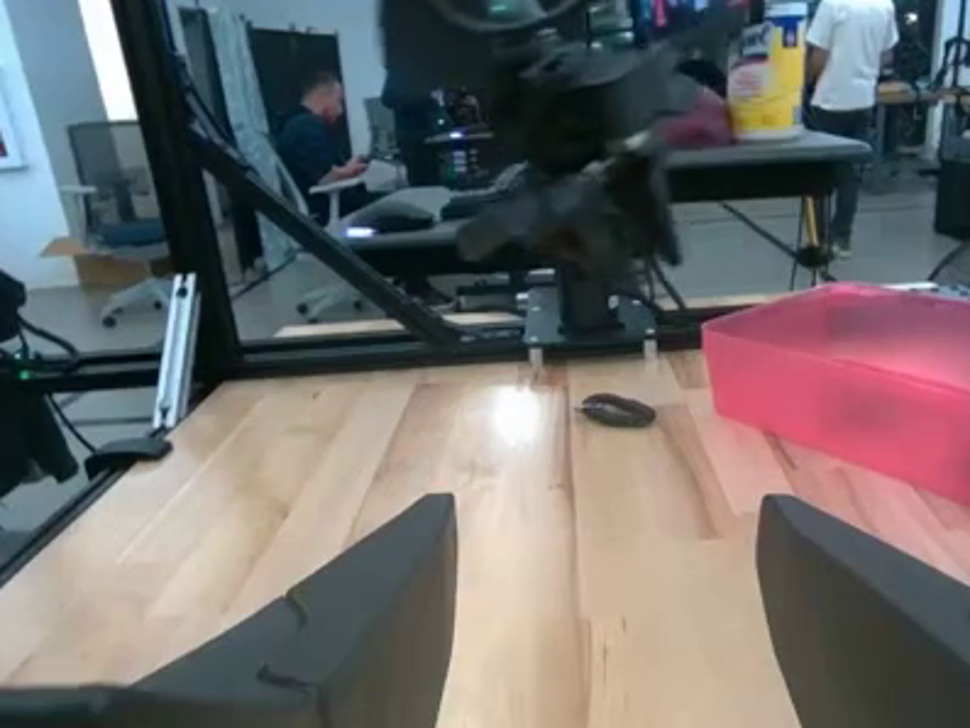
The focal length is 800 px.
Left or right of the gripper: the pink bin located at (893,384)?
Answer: Easy: right.
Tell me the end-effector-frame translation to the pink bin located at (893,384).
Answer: It's 19.8 cm to the right, 10.3 cm down and 34.5 cm forward in the gripper's frame.
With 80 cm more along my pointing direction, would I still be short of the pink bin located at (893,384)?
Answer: no
